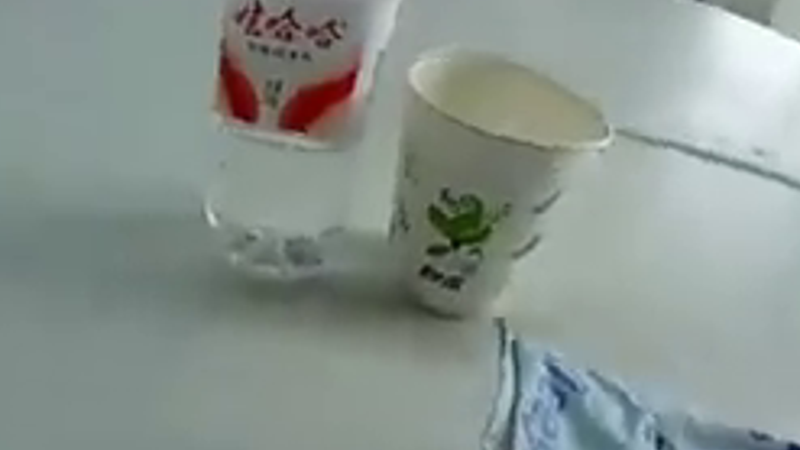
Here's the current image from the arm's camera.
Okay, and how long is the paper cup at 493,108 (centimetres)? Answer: 8.8 cm
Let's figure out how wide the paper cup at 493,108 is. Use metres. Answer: 0.059 m
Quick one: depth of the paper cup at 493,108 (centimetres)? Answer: 25.4 cm
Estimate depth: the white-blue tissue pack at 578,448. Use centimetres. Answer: 15.9 cm
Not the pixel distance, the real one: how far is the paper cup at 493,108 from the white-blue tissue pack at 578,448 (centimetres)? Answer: 14.6 cm
